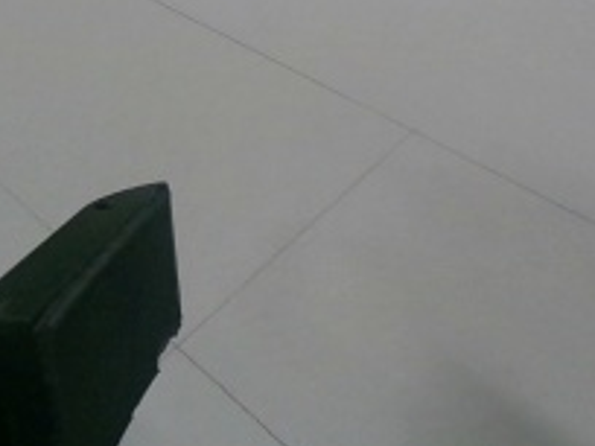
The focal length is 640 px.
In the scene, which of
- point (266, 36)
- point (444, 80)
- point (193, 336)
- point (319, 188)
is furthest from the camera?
point (266, 36)

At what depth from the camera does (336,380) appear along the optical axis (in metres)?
0.15

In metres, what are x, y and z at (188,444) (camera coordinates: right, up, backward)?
(-0.023, -0.048, -0.144)

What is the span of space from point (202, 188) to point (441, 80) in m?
0.09

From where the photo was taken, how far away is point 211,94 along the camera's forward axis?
21.9 centimetres

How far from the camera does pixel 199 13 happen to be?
252 mm

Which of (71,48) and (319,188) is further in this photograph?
(71,48)

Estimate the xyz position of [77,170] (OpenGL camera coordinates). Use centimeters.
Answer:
(-6.7, 1.7, -20.5)

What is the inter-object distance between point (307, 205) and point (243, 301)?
3.4cm

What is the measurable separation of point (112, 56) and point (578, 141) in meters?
0.17

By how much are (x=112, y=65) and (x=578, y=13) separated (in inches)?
6.78

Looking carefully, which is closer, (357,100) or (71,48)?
(357,100)

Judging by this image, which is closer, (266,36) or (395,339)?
(395,339)

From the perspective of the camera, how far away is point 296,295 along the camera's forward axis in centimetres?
16.4

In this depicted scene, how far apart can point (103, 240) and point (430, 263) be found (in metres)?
0.10

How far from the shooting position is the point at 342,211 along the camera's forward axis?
17.8 centimetres

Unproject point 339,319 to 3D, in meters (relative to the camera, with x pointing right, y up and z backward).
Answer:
(0.011, -0.023, -0.157)

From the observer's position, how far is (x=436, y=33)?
8.75 inches

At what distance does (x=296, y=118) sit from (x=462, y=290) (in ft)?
0.27

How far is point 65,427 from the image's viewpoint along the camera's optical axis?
70mm

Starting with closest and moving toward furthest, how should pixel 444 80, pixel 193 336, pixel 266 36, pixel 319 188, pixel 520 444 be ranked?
pixel 520 444 < pixel 193 336 < pixel 319 188 < pixel 444 80 < pixel 266 36

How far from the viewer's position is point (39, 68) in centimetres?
24.3

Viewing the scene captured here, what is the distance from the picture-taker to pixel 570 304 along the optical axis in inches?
5.88
